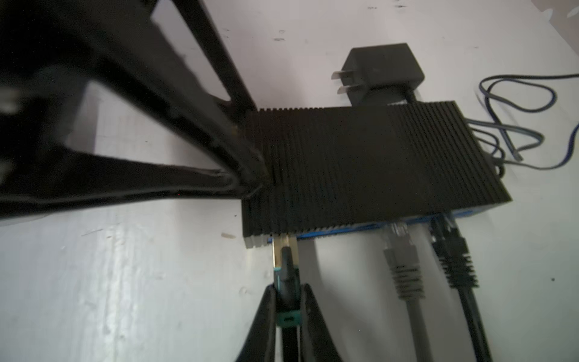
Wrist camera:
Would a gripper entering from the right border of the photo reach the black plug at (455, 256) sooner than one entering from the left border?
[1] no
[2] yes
[2] yes

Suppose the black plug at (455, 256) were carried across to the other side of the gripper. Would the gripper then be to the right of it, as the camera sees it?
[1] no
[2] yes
[2] yes

